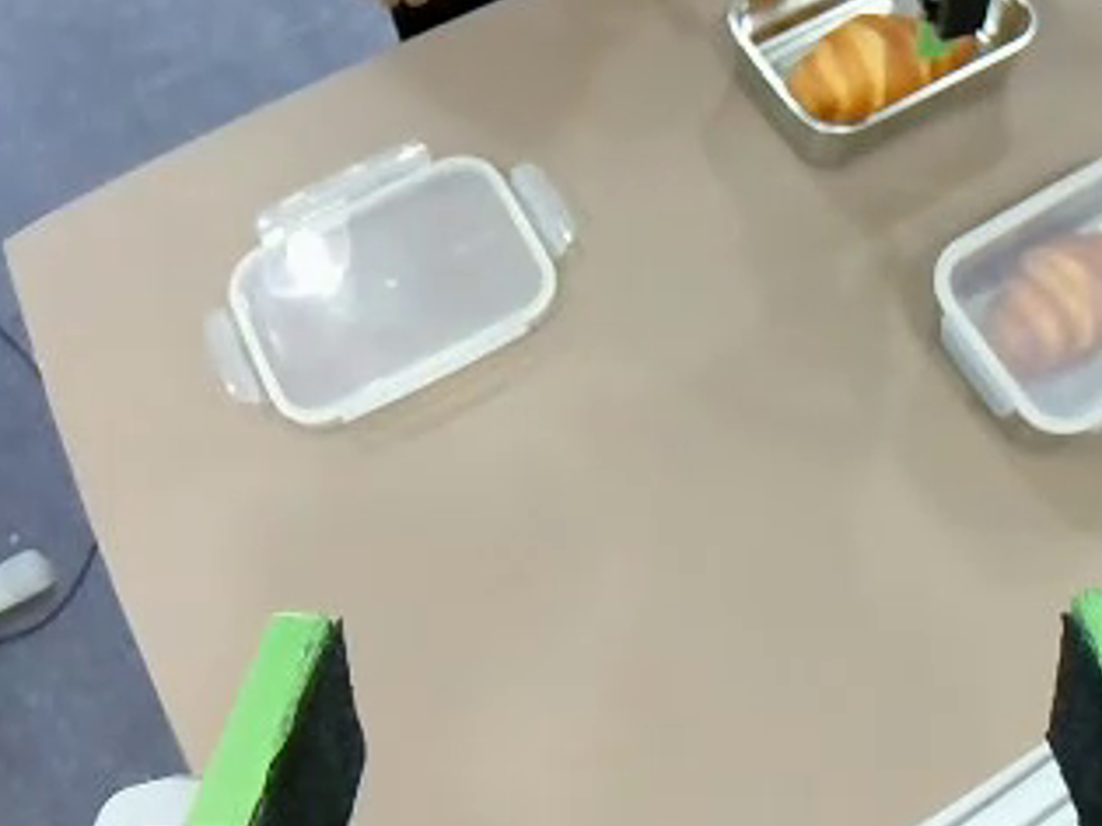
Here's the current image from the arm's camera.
Input: Before I go further, how long is the lid at (400,267), in centimeters? Number only.
Output: 23.4
Input: How far is the lid at (400,267) from me, looking through this camera, in centimeters? Number only.
Output: 76.3
Input: How much distance lies between the lid at (400,267) and the croissant at (865,64), point to point, in centimeters? Number only.
Output: 31.8
Input: Give me the range from the camera to the croissant at (865,64). (in centimeters) Number only.
Output: 79.4
